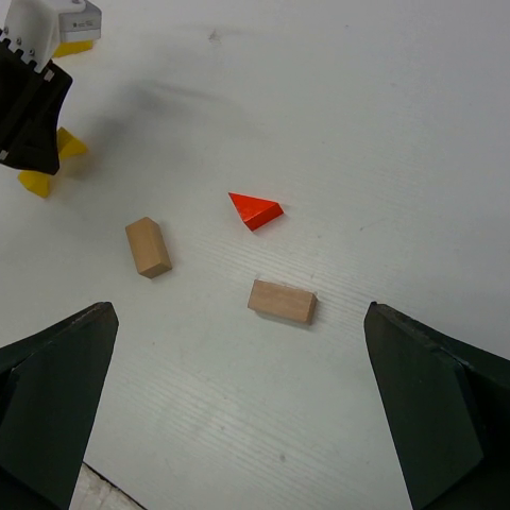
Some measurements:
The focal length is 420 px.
Would the yellow block at (x=35, y=184) be left of centre in a horizontally flipped copy of this image?
No.
Which direction, right or left as seen in the image, should the tan blocks at (x=148, y=247) be nudged to get it farther from the yellow block at (x=35, y=184)?
Right.
With pixel x growing to the right, is the x of the tan blocks at (x=148, y=247) minus the x of the red wedge at (x=255, y=210) positive or negative?
Negative.
